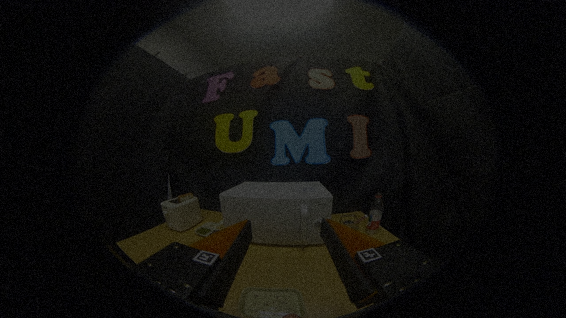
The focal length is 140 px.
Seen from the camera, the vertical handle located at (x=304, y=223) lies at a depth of 448 millimeters.
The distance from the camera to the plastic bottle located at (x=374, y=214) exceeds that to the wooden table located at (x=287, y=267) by 135 millimeters.
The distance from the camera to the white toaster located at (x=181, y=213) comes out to 505 millimeters.
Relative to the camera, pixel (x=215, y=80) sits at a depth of 884 millimeters.
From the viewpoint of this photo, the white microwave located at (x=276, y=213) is 460 millimeters away.
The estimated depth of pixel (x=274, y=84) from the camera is 843 millimeters.
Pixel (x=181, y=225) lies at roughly 494 millimeters from the camera.
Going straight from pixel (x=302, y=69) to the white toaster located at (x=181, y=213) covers 1239 millimeters.
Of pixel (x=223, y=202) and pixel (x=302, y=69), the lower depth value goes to pixel (x=223, y=202).
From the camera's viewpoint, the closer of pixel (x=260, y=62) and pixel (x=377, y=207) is pixel (x=377, y=207).
